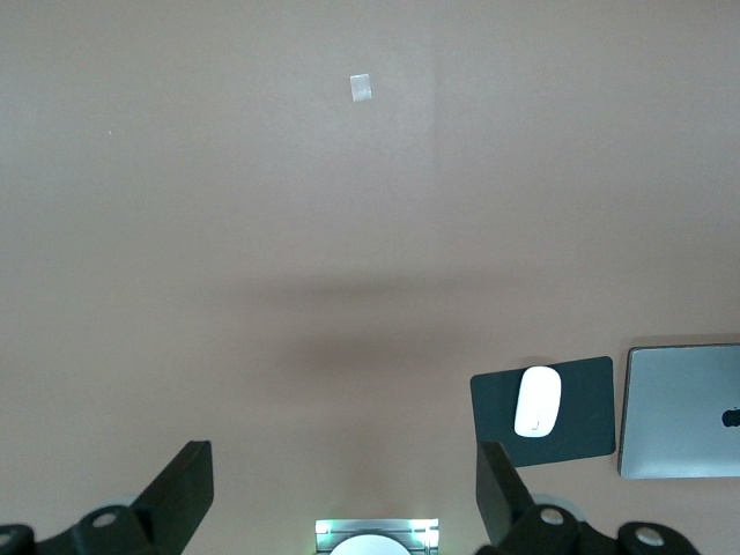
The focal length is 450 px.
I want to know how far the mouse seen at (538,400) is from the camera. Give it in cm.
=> Roughly 64.2 centimeters.
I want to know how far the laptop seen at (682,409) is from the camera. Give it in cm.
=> Roughly 64.9 centimeters.
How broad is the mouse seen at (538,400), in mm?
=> Something like 59 millimeters.
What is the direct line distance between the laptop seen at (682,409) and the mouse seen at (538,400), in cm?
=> roughly 21.6 centimeters
